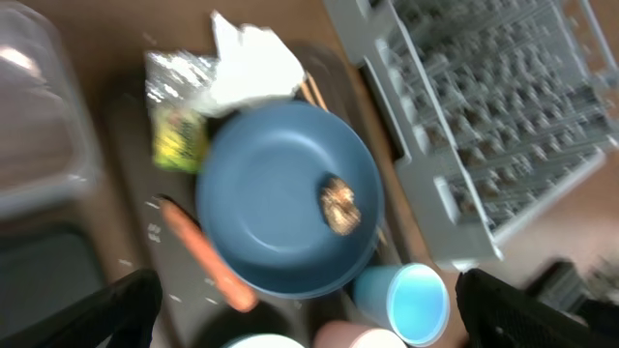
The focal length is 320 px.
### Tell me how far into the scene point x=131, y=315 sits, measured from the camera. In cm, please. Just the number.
8

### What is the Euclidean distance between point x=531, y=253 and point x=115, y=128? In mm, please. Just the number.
636

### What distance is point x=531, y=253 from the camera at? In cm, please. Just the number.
53

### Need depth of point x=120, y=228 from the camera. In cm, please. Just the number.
29

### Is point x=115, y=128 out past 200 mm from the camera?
yes

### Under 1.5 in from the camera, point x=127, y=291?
no

